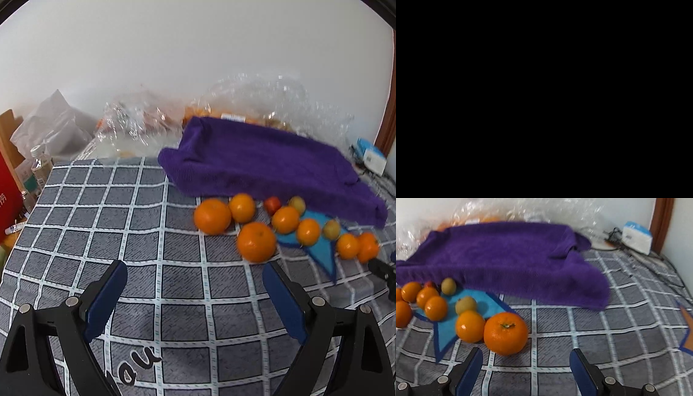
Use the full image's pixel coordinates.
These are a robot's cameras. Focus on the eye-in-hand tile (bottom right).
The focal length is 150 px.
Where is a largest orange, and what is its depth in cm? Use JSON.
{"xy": [505, 333], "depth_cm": 12.6}
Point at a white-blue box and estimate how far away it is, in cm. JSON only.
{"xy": [638, 236], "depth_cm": 27.2}
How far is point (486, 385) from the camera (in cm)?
12.0
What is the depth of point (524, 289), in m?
0.183
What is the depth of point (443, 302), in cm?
16.8
